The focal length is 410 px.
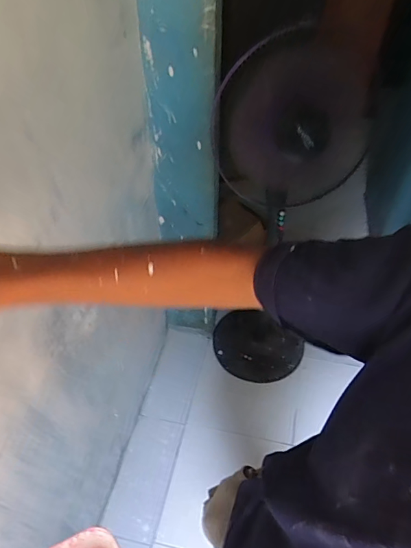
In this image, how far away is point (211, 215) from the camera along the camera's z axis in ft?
4.421

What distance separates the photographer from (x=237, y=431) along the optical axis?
155.7cm

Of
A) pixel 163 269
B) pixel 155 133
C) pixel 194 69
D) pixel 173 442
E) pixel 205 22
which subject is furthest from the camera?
pixel 173 442

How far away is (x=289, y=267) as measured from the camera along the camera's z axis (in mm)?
362

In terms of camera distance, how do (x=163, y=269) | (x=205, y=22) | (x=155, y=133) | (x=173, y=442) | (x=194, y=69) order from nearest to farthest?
(x=163, y=269) < (x=205, y=22) < (x=194, y=69) < (x=155, y=133) < (x=173, y=442)

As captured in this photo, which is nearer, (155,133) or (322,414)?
(155,133)

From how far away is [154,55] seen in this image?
1067 millimetres

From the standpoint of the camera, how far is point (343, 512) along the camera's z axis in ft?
0.917

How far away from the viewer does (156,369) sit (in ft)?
5.210

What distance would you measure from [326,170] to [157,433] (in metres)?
1.095

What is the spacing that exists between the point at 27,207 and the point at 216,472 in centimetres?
121.7

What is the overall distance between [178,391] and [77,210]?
94.5cm

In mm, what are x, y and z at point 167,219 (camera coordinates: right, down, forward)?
(-130, -182, 1395)

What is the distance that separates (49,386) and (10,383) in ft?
0.465

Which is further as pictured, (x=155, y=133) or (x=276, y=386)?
(x=276, y=386)

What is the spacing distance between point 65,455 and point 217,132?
35.66 inches

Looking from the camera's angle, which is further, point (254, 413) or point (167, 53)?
point (254, 413)

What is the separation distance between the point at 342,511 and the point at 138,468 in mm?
1304

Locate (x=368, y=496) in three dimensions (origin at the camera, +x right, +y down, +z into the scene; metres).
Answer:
(0.106, 0.144, 0.255)

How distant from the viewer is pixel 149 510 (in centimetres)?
134.4

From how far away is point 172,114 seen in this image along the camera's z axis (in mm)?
1154

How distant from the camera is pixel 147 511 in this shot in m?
1.340

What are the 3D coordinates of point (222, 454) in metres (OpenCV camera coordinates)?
(0.066, 0.689, 1.519)
